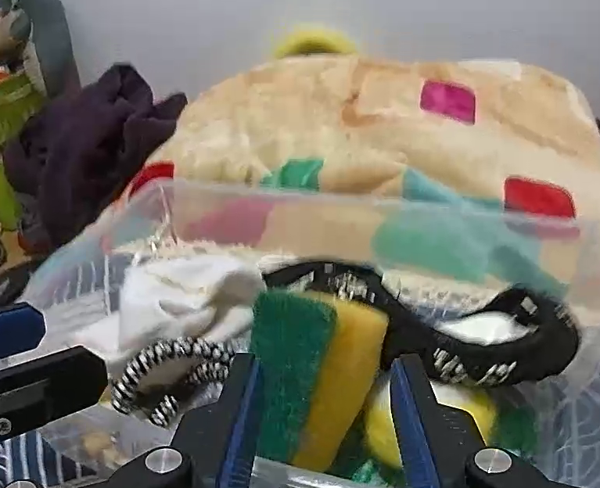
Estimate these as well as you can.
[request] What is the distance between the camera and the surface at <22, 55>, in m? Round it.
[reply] about 1.41 m
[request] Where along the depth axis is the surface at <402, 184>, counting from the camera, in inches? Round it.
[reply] about 20 in
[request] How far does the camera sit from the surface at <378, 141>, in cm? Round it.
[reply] about 60 cm
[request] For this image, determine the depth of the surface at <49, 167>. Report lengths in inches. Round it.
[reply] about 29 in
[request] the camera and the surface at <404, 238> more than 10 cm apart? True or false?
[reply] true
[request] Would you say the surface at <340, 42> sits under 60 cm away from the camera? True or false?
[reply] false
